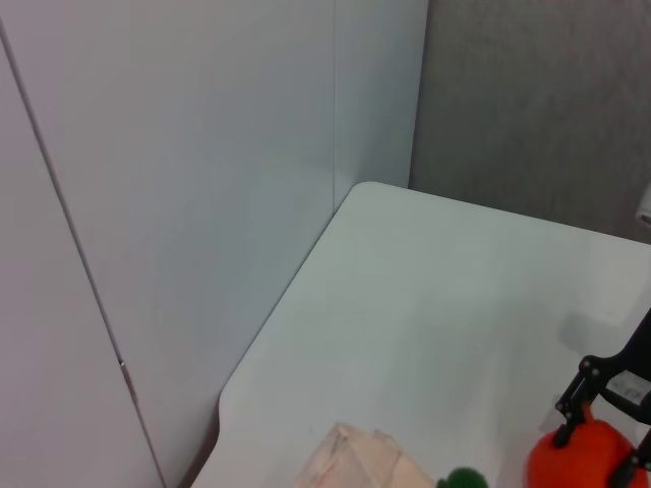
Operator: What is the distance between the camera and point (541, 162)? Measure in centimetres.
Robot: 108.2 cm
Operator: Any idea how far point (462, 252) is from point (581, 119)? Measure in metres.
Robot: 0.440 m
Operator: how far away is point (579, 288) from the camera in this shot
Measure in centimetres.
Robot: 67.6 cm
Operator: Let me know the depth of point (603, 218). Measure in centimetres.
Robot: 110.9 cm
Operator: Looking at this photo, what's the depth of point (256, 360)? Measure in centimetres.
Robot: 61.1 cm
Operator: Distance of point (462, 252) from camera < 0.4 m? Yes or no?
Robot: no
